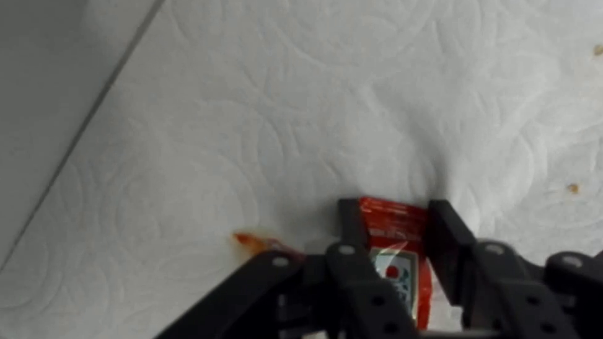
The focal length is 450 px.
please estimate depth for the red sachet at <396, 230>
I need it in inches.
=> 6.5 inches.
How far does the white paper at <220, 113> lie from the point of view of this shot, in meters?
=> 0.165 meters.
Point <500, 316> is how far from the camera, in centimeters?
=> 9.5 centimeters.
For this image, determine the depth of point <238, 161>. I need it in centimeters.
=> 16.8 centimeters.
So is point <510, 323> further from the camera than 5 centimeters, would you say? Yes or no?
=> Yes.
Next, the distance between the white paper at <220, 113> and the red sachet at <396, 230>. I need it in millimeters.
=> 77 millimeters.
